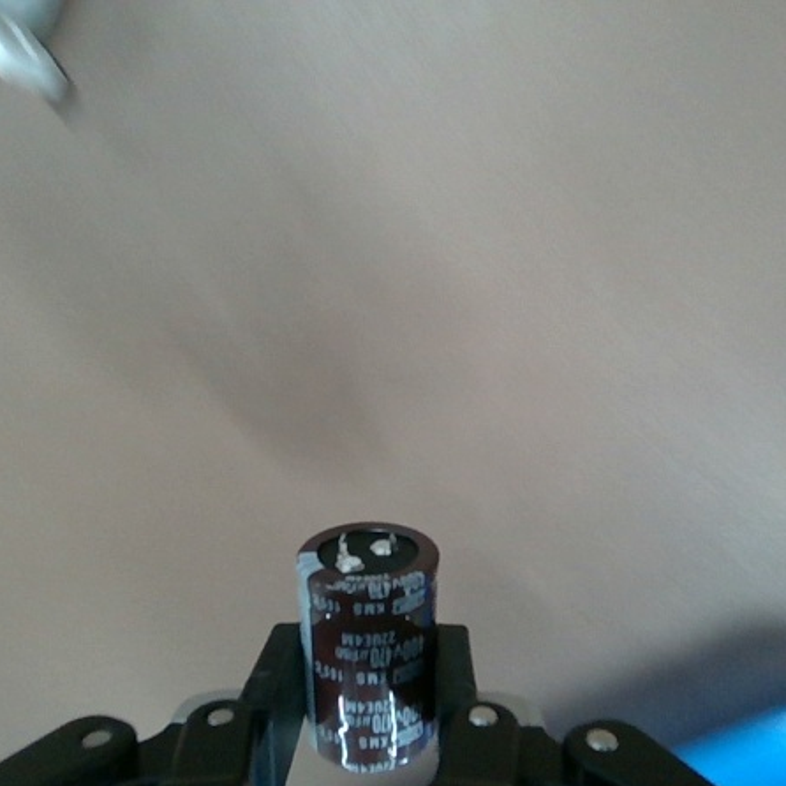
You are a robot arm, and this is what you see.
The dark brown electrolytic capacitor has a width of 28 mm.
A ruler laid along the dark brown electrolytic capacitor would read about 52 mm.
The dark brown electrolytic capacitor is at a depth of 137 mm.
